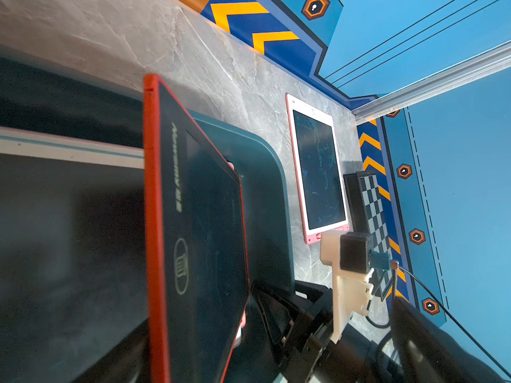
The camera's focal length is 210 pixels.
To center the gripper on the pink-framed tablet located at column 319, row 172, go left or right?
The pink-framed tablet located at column 319, row 172 lies to the gripper's right.
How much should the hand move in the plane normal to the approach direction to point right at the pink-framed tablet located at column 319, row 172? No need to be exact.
The alignment correction needed for the pink-framed tablet located at column 319, row 172 in the gripper frame is 7 centimetres right and 10 centimetres down.
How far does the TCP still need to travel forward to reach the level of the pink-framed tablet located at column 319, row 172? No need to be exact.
Along where the gripper points, the separation between its tips and the pink-framed tablet located at column 319, row 172 is 38 centimetres.
